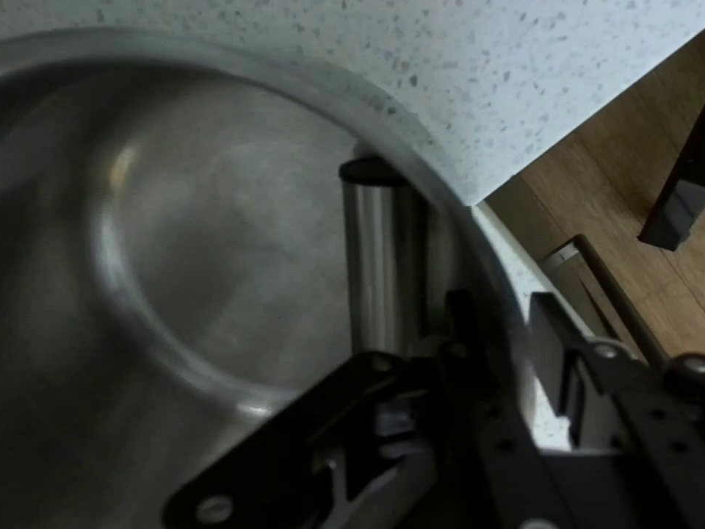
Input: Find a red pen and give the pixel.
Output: I'd need a view that shows the red pen, and this one doesn't.
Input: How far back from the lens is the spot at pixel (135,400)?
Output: approx. 23.8 cm
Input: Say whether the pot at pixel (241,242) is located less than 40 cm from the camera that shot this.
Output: yes
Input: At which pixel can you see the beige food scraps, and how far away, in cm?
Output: I don't see the beige food scraps anywhere in the frame.
